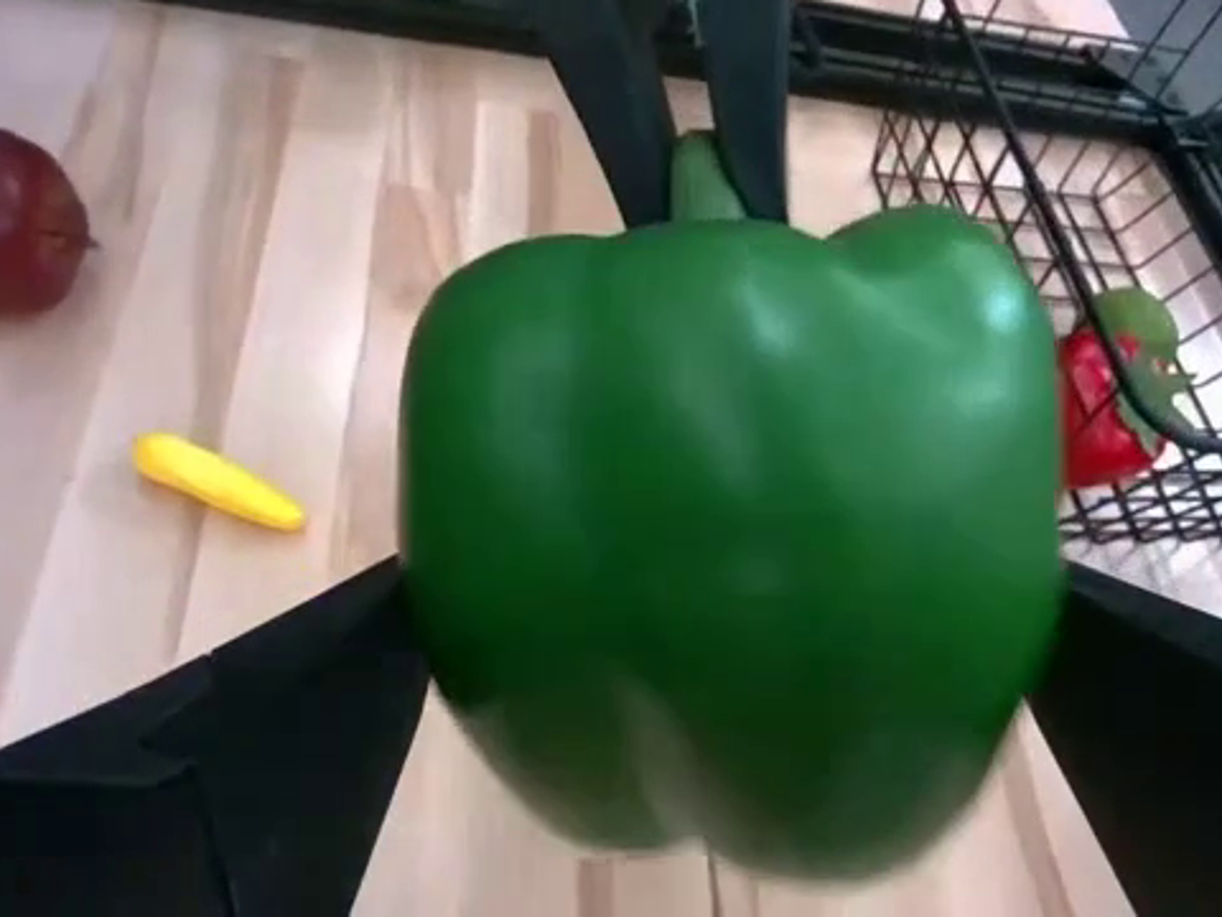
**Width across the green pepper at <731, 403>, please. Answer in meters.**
0.067

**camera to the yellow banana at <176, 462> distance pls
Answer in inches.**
11.3

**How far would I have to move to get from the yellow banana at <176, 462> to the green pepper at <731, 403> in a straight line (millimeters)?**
277

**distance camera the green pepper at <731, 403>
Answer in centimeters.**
7.2

